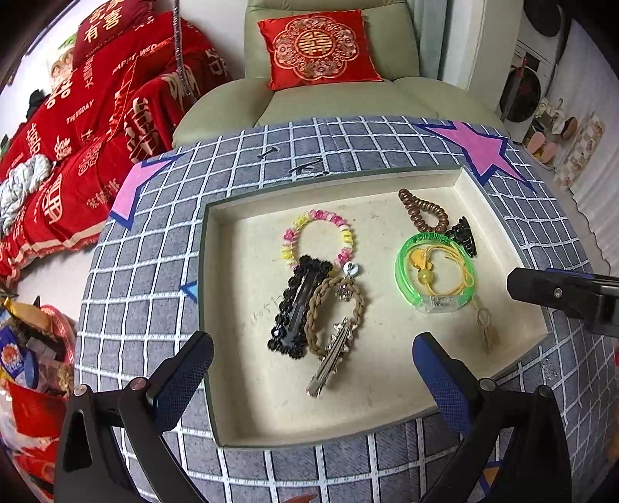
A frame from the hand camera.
Which one is more distant from the lens: the point at (456, 242) or the point at (275, 164)?
Answer:
point at (275, 164)
Which one is more distant from the lens: the point at (316, 192) or the point at (337, 291)?
Answer:
point at (316, 192)
Which one is more distant from the lens: the point at (219, 413) or the point at (411, 321)?
Answer:
point at (411, 321)
What's the spatial distance between the point at (316, 192) and the point at (255, 72)? Use mm. Digits only.
Answer:
963
So how far away from us is the point at (255, 72) in this picture? Use mm. Digits only.
Answer:
765
Checking: how far is the point at (219, 413) from the point at (337, 291)? Use mm. Digits only.
Answer:
129
